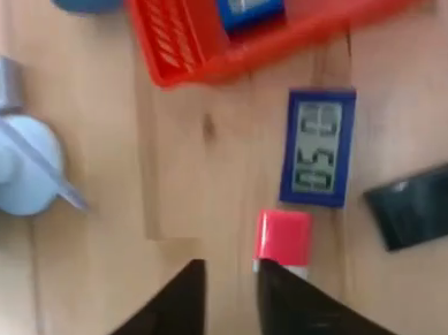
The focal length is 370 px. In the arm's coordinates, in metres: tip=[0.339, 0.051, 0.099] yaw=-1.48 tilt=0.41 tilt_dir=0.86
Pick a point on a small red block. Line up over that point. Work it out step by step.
Small red block: at (282, 241)
Where the gripper would land: (270, 235)
Offset right in the image ≈ 0.006 m
Offset up in the image ≈ -0.003 m
Image right, in the arm's axes = (cos(yaw), sin(yaw)) = (cos(-1.48), sin(-1.48)) = (0.091, -0.996)
Image up, in the arm's axes = (-sin(yaw), cos(yaw)) = (0.996, 0.091)
Move = offset right · image right + offset up · image up = 0.006 · (0.091, -0.996) + (-0.003) · (0.996, 0.091) = (-0.002, -0.006) m
Target = tip + move = (0.339, 0.051) + (-0.002, -0.006) = (0.337, 0.045) m
Distance to move = √((-0.002)² + (-0.006)²) = 0.006 m
Lined up to begin with (within 0.02 m)? 0.006 < 0.02, so yes
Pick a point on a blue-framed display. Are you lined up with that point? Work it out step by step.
Blue-framed display: at (319, 147)
Where the gripper would land: (270, 235)
Offset right in the image ≈ 0.023 m
Offset up in the image ≈ 0.046 m
Image right, in the arm's axes = (cos(yaw), sin(yaw)) = (cos(-1.48), sin(-1.48)) = (0.091, -0.996)
Image up, in the arm's axes = (-sin(yaw), cos(yaw)) = (0.996, 0.091)
Move = offset right · image right + offset up · image up = 0.023 · (0.091, -0.996) + 0.046 · (0.996, 0.091) = (0.048, -0.019) m
Target = tip + move = (0.339, 0.051) + (0.048, -0.019) = (0.387, 0.032) m
Distance to move = √(0.048² + (-0.019)²) = 0.052 m
Lined up (within 0.02 m)? 0.052 ≥ 0.02, so no
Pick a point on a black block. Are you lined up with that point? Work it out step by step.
Black block: at (442, 198)
Where the gripper would land: (270, 235)
Offset right in the image ≈ 0.082 m
Offset up in the image ≈ 0.020 m
Image right, in the arm's axes = (cos(yaw), sin(yaw)) = (cos(-1.48), sin(-1.48)) = (0.091, -0.996)
Image up, in the arm's axes = (-sin(yaw), cos(yaw)) = (0.996, 0.091)
Move = offset right · image right + offset up · image up = 0.082 · (0.091, -0.996) + 0.020 · (0.996, 0.091) = (0.027, -0.080) m
Target = tip + move = (0.339, 0.051) + (0.027, -0.080) = (0.366, -0.029) m
Distance to move = √(0.027² + (-0.080)²) = 0.084 m
Lined up (within 0.02 m)? 0.084 ≥ 0.02, so no
